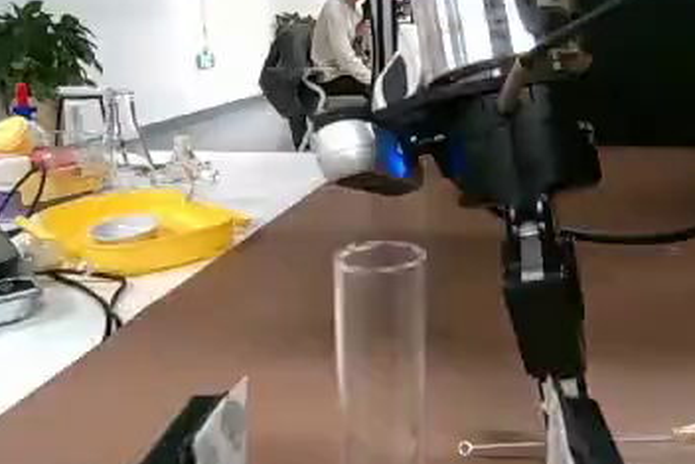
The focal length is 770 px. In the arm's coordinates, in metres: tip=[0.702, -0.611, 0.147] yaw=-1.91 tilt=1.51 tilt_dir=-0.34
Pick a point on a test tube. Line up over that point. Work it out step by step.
Test tube: pixel (380, 275)
Going straight down, the gripper lands: below the image
Error right in the image ≈ -0.003 m
Error up in the image ≈ 0.014 m
Image right, in the arm's axes = (cos(yaw), sin(yaw)) = (cos(-1.91), sin(-1.91)) = (-0.333, -0.943)
Image up, in the arm's axes = (-sin(yaw), cos(yaw)) = (0.943, -0.333)
Move = error right · image right + error up · image up = -0.003 · (-0.333, -0.943) + 0.014 · (0.943, -0.333) = (0.014, -0.002) m
New position = tip + move = (0.702, -0.611) + (0.014, -0.002) = (0.716, -0.613) m
Length of the move = √(0.014² + (-0.002)²) = 0.014 m
Lined up already (within 0.02 m)? 0.014 < 0.02, so yes
